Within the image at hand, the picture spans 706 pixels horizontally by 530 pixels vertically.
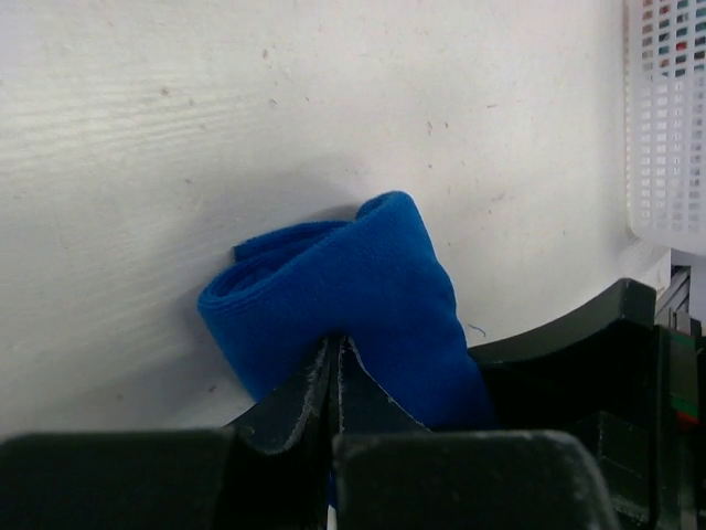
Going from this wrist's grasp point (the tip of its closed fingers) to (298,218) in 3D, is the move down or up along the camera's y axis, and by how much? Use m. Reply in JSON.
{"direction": "up", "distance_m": 0.046}

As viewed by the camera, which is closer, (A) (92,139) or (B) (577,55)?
(A) (92,139)

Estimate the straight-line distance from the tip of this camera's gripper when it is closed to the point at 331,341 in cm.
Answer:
1.6

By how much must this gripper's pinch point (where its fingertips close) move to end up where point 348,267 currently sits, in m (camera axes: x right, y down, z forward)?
(0.004, -0.025, -0.009)

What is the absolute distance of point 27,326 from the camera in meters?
0.13

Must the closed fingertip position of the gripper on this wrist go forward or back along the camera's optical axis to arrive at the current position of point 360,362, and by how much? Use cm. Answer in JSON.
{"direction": "back", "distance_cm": 3.4}

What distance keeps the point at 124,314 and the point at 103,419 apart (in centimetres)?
3.6

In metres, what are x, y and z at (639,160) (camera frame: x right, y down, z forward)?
(0.273, -0.105, 0.416)

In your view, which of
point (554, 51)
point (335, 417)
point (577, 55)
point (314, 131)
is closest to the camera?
point (335, 417)

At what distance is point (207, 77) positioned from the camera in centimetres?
15.6

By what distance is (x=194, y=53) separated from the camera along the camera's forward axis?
0.15 meters

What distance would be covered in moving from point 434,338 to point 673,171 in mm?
369

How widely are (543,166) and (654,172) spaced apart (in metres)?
0.17

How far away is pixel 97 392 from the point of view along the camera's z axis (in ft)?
0.47

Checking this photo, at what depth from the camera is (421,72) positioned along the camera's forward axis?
229 millimetres

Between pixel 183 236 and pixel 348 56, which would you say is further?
pixel 348 56

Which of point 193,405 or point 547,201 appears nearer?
point 193,405

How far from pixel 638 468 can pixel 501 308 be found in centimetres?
20.9

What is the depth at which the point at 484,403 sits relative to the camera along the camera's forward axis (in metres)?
0.17

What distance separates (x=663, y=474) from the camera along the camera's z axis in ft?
0.33

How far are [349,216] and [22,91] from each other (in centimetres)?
12.7

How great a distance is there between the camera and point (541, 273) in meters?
0.34

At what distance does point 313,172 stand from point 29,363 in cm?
12.4

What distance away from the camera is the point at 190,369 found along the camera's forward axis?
163mm

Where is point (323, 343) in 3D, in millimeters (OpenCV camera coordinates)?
(-11, 23, 131)

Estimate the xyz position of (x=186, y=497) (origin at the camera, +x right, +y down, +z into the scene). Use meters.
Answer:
(-0.012, 0.016, 0.030)

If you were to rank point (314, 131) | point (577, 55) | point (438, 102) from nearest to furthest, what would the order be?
point (314, 131)
point (438, 102)
point (577, 55)
